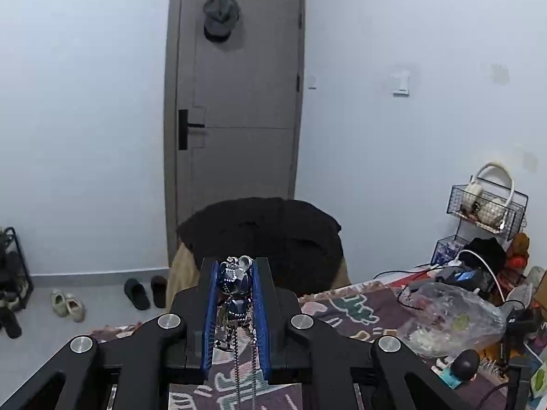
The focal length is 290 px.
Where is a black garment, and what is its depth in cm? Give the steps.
Pixel: (289, 232)
Edges: (189, 218), (342, 259)
Apparent span = √((342 - 189)² + (259 - 218)²) = 158 px
Physical span ≈ 46.6 cm
Depth = focal length · physical span / apparent span = 290 · 46.6 / 158 = 85.5 cm
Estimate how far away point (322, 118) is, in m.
1.61
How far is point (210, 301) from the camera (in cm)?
8.9
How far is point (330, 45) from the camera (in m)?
1.44
